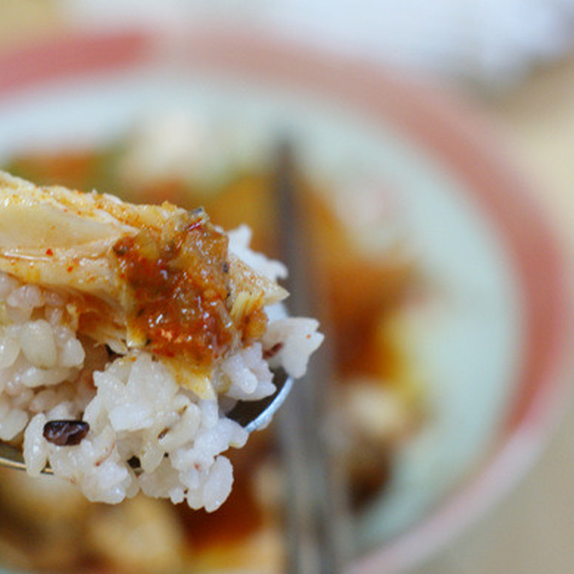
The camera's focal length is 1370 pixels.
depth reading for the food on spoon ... 0.210 m.
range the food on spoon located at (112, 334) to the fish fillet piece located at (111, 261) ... 0.013 m.
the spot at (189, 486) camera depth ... 0.205 m.
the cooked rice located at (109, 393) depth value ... 0.204 m.
